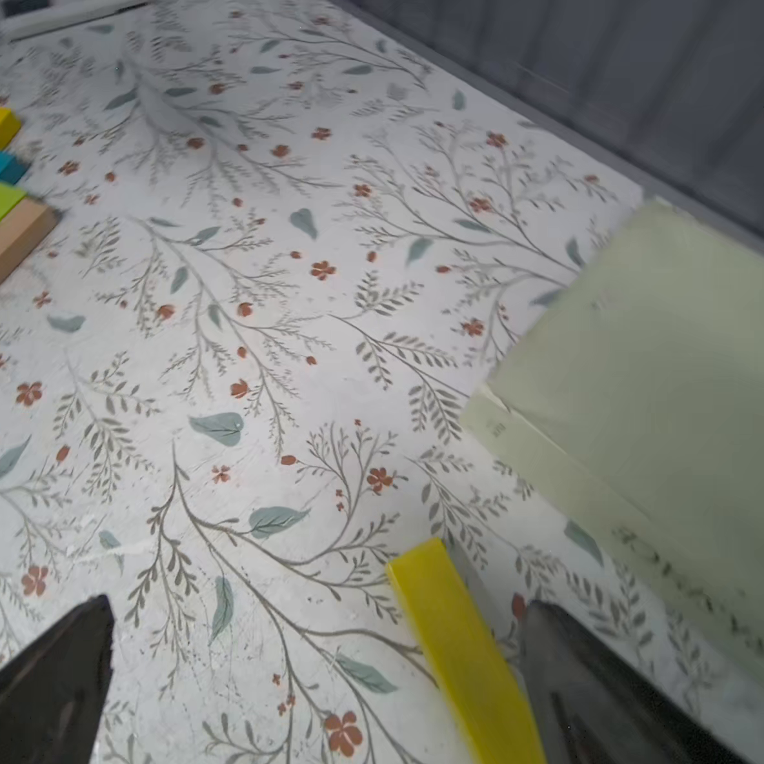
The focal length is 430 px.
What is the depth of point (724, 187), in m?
0.35
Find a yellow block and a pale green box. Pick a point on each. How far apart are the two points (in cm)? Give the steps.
Yellow block: pixel (472, 673), depth ~ 18.3 cm
Pale green box: pixel (722, 417), depth ~ 20.0 cm
Gap in the image plane ~ 15.7 cm
Depth gap = 20.0 - 18.3 = 1.7 cm
Straight-line distance = sqrt(gap in the image plane**2 + depth gap**2) = sqrt(15.7**2 + 1.7**2) = 15.8 cm
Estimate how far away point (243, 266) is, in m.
0.31
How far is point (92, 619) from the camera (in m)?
0.09
